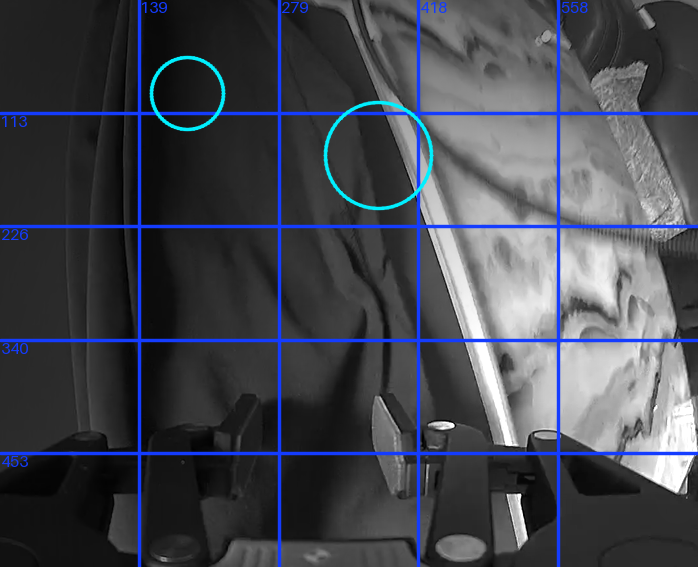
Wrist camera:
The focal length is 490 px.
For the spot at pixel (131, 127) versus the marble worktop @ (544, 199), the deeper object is the marble worktop @ (544, 199).
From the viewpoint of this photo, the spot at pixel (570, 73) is 25 in away.
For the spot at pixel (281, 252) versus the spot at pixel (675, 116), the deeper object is the spot at pixel (675, 116).
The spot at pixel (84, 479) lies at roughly 3 in from the camera.
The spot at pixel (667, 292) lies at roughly 26 in from the camera.
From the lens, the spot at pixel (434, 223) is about 11 in away.
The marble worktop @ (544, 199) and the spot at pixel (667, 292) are 16 in apart.
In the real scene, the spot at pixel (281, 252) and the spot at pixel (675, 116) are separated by 69 in, point to point.
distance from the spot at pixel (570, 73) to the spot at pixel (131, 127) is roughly 27 in
